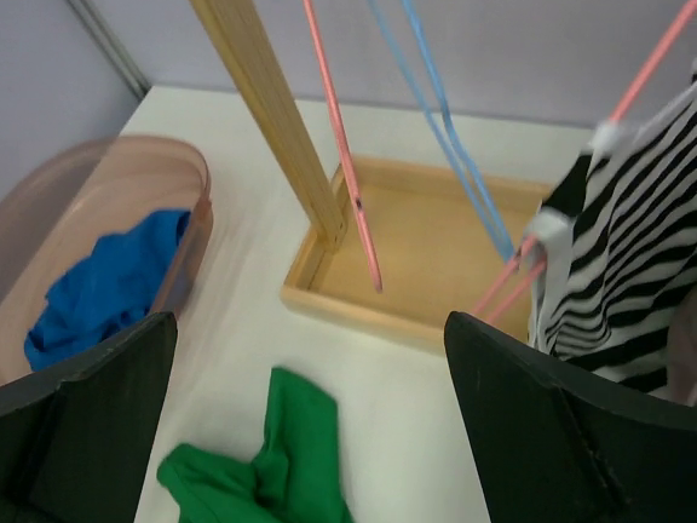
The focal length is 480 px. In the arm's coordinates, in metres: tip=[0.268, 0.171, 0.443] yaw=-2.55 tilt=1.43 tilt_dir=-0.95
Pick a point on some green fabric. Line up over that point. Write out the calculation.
Green fabric: pixel (281, 498)
Spot straight below the gripper: (415, 484)
Gap right in the picture: about -0.143 m
Gap up in the picture: about -0.011 m
Picture right, in the arm's axes = (cos(yaw), sin(yaw)) = (cos(-2.55), sin(-2.55)) = (-0.830, -0.558)
Picture up, in the arm's axes = (-sin(yaw), cos(yaw)) = (0.558, -0.830)
Move = gap right * picture right + gap up * picture up = -0.143 * (-0.830, -0.558) + (-0.011) * (0.558, -0.830) = (0.113, 0.089) m
Goal = tip + move = (0.268, 0.171) + (0.113, 0.089) = (0.381, 0.260) m
Length of the move = sqrt(0.113^2 + 0.089^2) = 0.144 m
Lined up before moving (within 0.02 m)? 0.144 >= 0.02, so no
